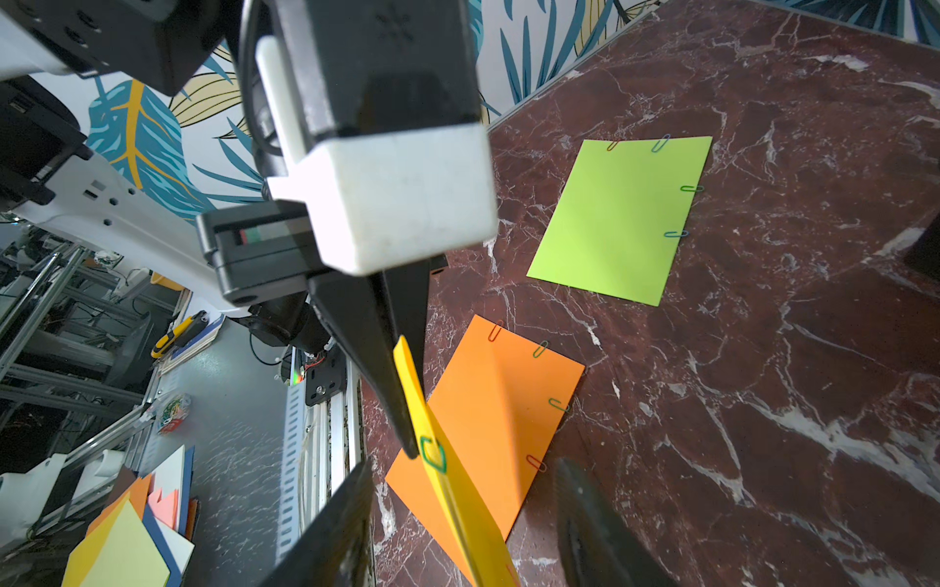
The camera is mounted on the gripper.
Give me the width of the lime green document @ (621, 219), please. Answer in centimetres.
It measures about 15.0 centimetres.
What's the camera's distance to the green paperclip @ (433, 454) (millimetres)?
Its depth is about 115 millimetres.
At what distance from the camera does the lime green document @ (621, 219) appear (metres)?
I'd estimate 0.390 metres.
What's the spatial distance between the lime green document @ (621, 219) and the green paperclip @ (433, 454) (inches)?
Approximately 14.3 inches.
